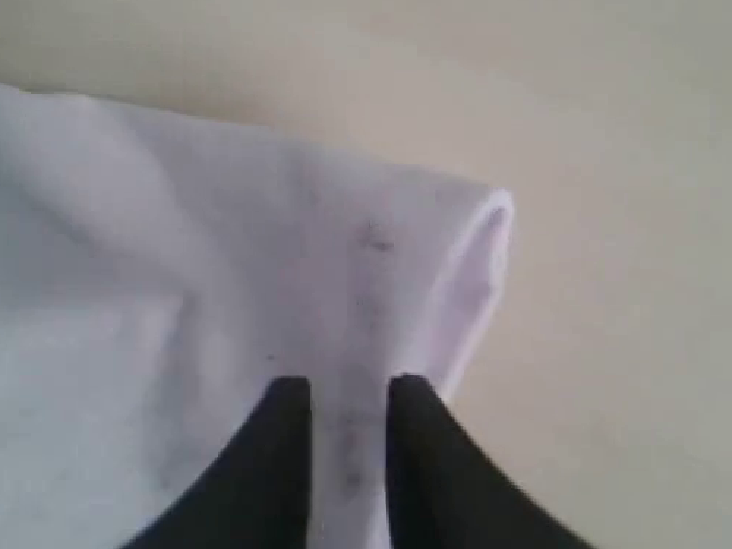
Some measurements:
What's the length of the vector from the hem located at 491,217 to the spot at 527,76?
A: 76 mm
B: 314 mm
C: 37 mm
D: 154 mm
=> C
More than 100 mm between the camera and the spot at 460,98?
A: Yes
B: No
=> A
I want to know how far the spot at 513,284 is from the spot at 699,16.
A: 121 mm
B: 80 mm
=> B
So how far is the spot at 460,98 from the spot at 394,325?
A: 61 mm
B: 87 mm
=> A
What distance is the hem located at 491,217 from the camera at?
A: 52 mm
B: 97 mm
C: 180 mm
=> C
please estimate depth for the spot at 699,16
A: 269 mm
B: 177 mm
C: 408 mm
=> B
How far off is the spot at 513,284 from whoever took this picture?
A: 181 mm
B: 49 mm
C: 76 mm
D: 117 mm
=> A
